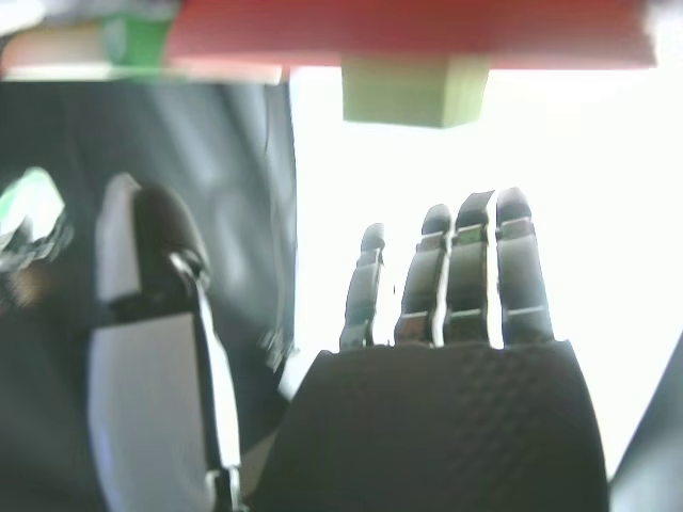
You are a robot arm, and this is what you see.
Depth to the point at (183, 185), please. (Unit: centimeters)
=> 86.6
